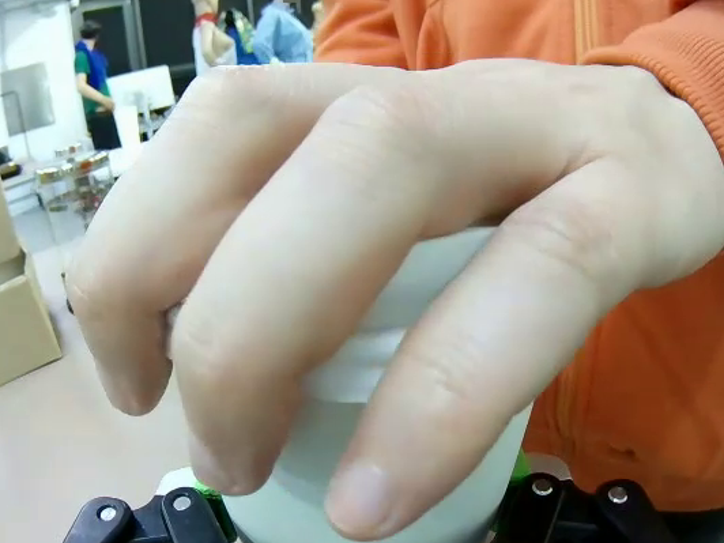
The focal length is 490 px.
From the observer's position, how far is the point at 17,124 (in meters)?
4.688

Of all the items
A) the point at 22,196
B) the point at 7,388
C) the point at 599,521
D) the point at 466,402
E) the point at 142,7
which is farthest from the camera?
the point at 142,7

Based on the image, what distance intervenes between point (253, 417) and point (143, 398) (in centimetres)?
3.3

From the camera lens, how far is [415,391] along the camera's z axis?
6.3 centimetres

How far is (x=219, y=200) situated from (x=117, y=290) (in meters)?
0.022

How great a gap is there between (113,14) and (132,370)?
22.037 ft

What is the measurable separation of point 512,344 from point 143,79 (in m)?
5.080

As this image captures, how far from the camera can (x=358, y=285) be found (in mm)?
66

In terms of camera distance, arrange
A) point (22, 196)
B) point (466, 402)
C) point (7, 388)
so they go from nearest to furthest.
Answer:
point (466, 402)
point (7, 388)
point (22, 196)

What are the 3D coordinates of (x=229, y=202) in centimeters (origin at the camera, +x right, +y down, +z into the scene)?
(-2.1, -1.1, 7.6)

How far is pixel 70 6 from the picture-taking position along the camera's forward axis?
4697 millimetres

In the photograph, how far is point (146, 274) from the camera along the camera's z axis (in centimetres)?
7.2

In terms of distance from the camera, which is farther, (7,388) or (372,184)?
(7,388)

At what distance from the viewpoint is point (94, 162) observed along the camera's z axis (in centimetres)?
43.5

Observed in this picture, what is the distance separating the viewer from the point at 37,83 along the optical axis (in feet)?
15.518

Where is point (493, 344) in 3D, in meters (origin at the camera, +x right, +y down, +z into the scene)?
(0.017, 0.009, 0.062)

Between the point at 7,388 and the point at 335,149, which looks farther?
the point at 7,388

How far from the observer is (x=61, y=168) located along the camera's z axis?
16.49 inches

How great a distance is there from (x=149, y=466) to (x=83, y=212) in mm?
279

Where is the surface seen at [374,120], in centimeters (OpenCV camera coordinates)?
(0.2, -2.1, 6.7)

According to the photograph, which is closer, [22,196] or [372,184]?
[372,184]

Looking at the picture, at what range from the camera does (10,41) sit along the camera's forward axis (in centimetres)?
431.0
